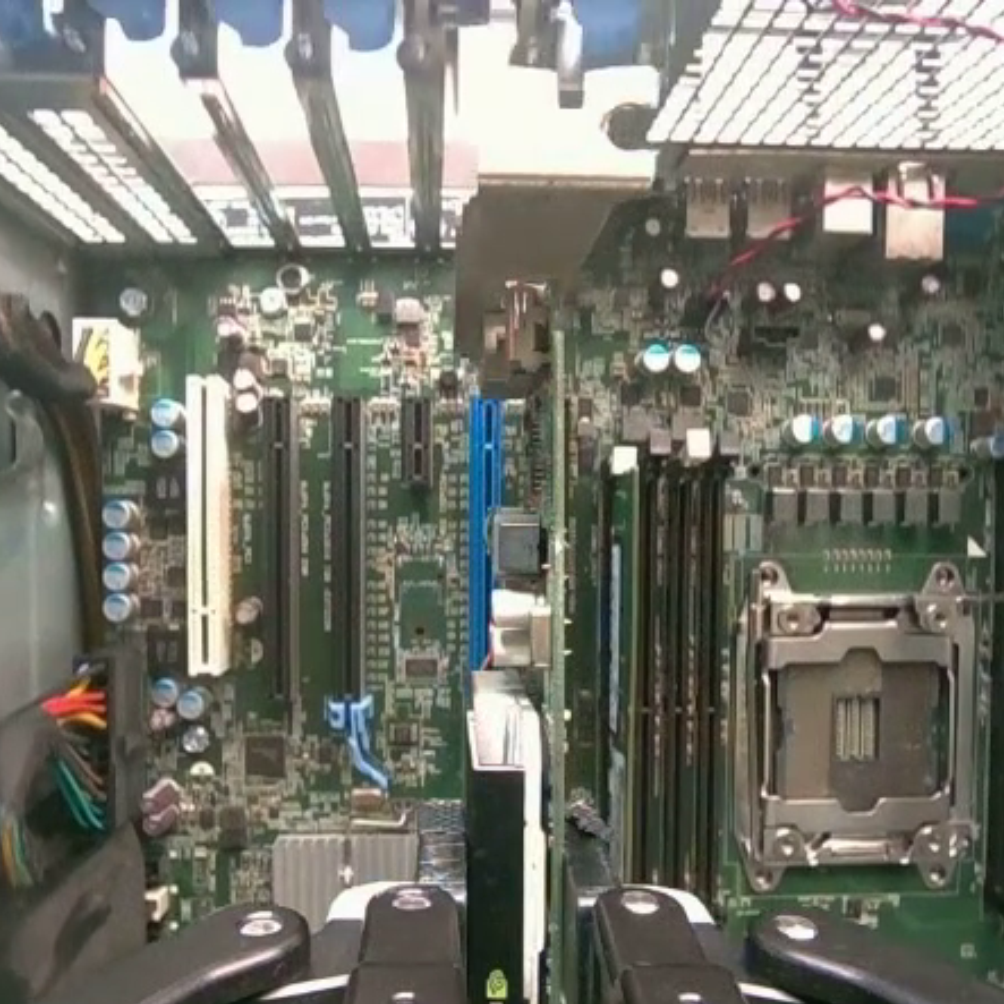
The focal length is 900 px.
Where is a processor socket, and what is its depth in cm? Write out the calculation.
Position in the image: (855, 708)
Opposite edges: (854, 594), (854, 864)
Span in the image = 864 - 594 = 270 px
True span ≈ 8.4 cm
Distance = focal length * true span / span in the image = 900 * 8.4 / 270 = 28.0 cm
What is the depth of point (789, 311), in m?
0.271
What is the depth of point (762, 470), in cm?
27.4
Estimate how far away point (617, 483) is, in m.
0.258
